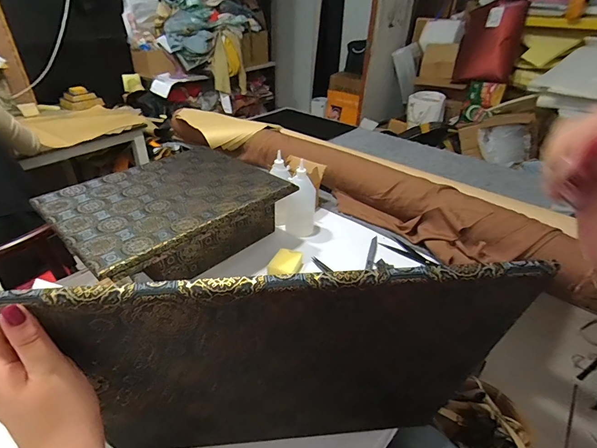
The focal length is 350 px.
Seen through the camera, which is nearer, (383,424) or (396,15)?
(383,424)

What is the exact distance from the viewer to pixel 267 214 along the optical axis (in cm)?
88.9

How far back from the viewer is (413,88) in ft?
8.726

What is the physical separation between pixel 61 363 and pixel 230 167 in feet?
2.162

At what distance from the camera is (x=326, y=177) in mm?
1110

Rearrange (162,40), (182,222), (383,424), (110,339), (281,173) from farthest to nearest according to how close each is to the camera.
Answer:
(162,40)
(281,173)
(182,222)
(383,424)
(110,339)

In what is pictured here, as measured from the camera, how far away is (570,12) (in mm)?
1708

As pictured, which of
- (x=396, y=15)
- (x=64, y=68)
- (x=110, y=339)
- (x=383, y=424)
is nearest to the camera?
(x=110, y=339)

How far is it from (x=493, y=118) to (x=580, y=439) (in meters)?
1.638

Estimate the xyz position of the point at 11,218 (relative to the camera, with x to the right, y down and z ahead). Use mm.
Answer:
(-939, -15, 1095)

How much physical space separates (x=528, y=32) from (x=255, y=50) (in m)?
1.565

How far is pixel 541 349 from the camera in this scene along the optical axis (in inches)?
56.63

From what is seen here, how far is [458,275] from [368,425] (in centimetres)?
33.0

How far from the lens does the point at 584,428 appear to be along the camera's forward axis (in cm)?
118.4

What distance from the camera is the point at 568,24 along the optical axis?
5.704ft

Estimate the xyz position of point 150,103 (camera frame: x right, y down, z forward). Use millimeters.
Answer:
(-871, -700, 2060)

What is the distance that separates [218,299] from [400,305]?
154 mm

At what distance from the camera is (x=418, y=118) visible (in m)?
2.527

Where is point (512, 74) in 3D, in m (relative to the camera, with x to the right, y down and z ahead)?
(1.253, -0.872, 2.214)

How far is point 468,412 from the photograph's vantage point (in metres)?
0.972

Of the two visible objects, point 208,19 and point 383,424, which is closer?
point 383,424

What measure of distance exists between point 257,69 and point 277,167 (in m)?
1.905

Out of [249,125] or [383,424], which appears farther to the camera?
[249,125]
